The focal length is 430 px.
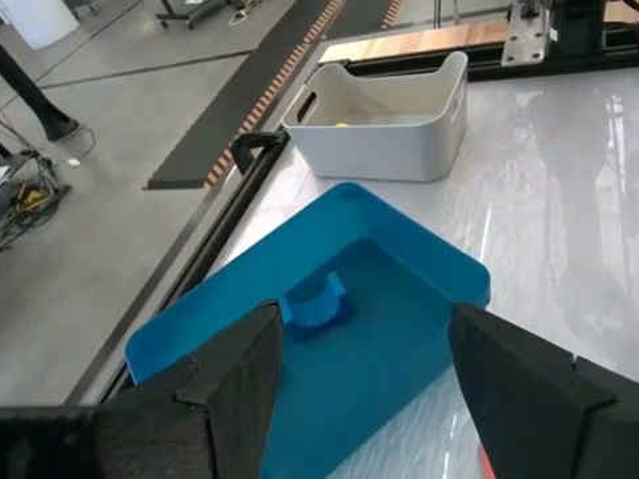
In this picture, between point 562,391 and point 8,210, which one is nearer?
point 562,391

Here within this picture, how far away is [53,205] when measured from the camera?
9.114ft

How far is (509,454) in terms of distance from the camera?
0.255ft

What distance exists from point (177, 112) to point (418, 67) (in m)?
2.729

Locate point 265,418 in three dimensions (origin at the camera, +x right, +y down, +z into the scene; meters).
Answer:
(-0.011, 0.037, 0.090)

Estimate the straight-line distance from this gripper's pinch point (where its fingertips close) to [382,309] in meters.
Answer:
0.287

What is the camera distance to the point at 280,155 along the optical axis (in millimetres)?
611

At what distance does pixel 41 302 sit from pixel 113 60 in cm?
318.3

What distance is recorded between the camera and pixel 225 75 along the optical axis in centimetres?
319.6

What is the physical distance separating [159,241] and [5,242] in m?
1.246

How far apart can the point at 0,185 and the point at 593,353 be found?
3532mm

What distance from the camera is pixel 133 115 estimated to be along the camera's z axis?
3.295 metres

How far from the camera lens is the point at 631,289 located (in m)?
0.325

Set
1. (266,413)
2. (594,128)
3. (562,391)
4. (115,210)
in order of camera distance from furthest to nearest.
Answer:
1. (115,210)
2. (594,128)
3. (266,413)
4. (562,391)

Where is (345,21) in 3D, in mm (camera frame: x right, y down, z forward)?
(190, -1582, 3131)

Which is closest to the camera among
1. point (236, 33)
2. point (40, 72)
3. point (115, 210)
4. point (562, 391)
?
point (562, 391)

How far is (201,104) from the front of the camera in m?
3.002

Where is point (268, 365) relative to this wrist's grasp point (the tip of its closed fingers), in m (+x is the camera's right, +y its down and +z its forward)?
(-0.023, 0.006, -0.021)

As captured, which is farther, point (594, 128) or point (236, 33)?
point (236, 33)

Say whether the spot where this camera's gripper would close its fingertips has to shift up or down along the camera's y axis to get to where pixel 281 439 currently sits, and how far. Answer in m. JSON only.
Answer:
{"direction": "down", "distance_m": 0.139}

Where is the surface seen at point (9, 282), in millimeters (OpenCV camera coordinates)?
(-1681, 235, 2355)

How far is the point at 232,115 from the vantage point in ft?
8.984

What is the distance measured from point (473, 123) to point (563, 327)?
287 mm

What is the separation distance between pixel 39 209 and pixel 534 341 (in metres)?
3.276

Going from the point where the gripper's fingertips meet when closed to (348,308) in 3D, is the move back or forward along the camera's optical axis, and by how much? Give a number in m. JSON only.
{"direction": "forward", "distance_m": 0.282}

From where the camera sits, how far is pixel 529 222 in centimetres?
39.8

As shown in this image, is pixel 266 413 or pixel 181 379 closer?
pixel 181 379
